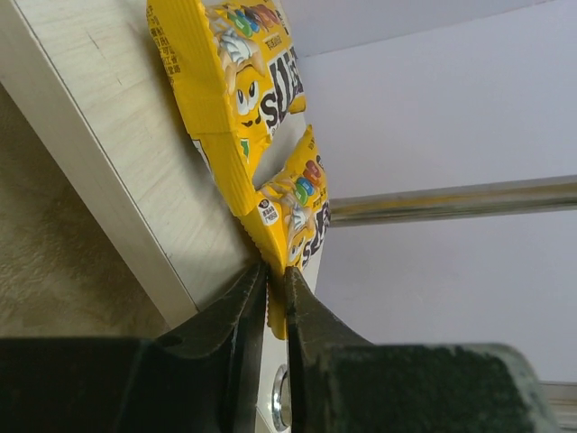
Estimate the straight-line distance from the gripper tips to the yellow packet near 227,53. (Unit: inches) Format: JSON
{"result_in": 3.4}
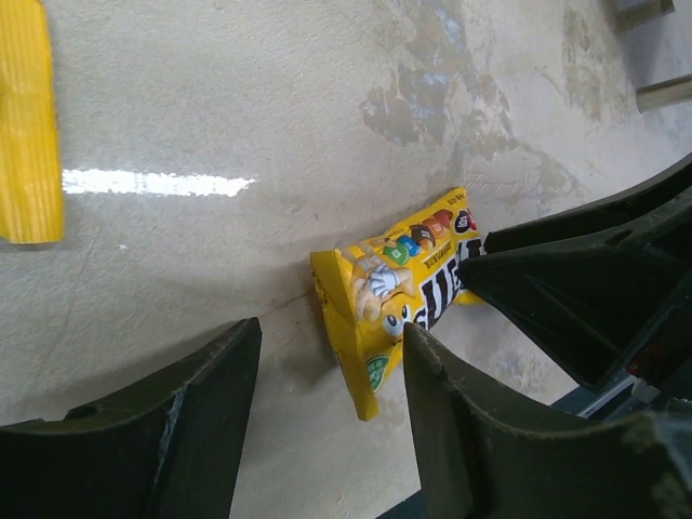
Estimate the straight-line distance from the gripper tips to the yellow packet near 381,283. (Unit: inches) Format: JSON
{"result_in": 1.0}
